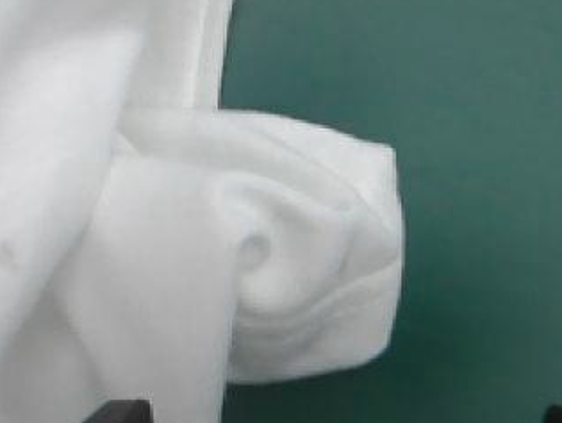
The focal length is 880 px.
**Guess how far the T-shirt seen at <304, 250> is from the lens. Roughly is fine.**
~14 centimeters

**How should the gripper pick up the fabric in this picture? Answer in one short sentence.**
Pinch a raised fold gently and lift slowly so the fabric doesn't slip or snag.

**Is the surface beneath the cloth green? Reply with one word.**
Yes

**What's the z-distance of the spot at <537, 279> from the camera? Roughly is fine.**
~16 centimeters

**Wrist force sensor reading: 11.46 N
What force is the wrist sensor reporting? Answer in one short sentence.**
The wrist sensor is reporting 11.46 N.

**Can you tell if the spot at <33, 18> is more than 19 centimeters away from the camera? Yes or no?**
no

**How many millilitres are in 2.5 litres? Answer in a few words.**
2,500 millilitres

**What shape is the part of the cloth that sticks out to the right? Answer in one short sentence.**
It is a rounded, puffy flap with a blunt end and a curled fold in it.

